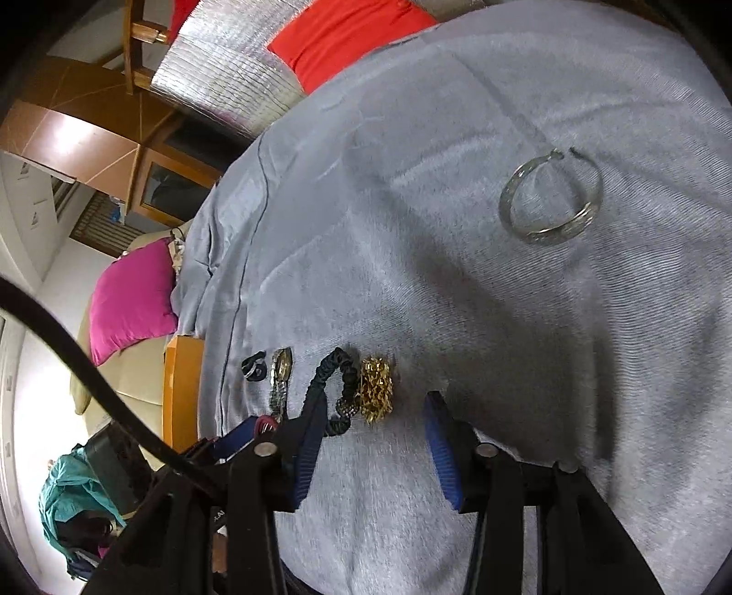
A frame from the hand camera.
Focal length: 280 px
To tow the pink cushion at column 131, row 311 further from the centre of the photo, which side of it should the rope be tied to, left or right?
left
If an object at the centre and the pink cushion at column 131, row 311 were listed from right to left, would the pink cushion at column 131, row 311 be listed before or after the centre object?
after
